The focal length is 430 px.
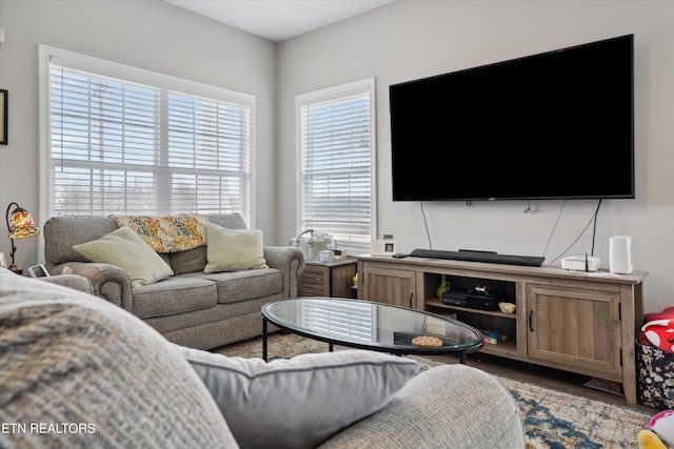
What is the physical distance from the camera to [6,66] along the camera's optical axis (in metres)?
3.01

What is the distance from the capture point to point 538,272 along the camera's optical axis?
2594 mm

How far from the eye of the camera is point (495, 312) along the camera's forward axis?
284cm

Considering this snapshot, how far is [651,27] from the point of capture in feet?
8.73

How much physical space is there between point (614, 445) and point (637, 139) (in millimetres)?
1860

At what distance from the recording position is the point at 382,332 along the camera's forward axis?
197 centimetres

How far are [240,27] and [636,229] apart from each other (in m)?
3.96

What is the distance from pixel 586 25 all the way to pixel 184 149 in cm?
343

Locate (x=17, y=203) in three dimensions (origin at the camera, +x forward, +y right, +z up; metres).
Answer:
(3.06, -2.29, 0.15)

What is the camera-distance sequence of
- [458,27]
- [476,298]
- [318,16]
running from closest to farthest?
1. [476,298]
2. [458,27]
3. [318,16]

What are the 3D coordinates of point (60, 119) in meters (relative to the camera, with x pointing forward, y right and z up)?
(3.26, -2.11, 0.80)

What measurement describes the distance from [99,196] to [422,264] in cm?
266

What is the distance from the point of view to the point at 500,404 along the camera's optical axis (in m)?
0.82

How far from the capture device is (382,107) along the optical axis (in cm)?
395

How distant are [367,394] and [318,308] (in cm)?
172

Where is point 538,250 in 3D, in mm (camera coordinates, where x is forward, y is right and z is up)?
(3086, 1454, -190)

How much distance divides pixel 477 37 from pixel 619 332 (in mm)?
2372

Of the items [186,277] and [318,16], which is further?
[318,16]

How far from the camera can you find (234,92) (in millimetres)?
4453

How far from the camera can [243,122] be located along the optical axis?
4609 millimetres

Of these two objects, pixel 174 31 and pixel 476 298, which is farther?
pixel 174 31

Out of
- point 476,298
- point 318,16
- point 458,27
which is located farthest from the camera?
point 318,16

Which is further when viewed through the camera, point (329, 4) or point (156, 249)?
point (329, 4)
